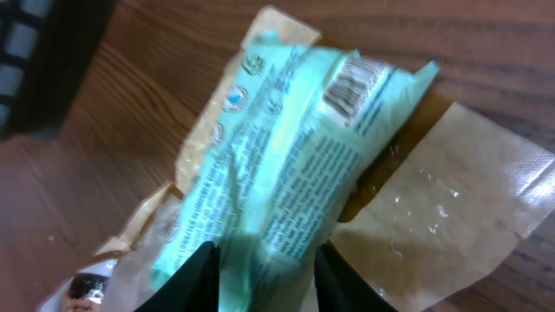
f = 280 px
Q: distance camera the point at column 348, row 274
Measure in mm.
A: Looks like 70 millimeters.
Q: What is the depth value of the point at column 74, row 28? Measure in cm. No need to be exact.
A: 25 centimeters, roughly.
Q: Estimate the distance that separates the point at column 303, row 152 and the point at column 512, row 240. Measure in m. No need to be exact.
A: ~0.08 meters
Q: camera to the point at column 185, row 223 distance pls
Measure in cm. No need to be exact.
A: 10 centimeters or so.
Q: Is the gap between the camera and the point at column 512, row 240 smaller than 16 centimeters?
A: yes
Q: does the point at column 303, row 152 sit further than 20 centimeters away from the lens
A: no
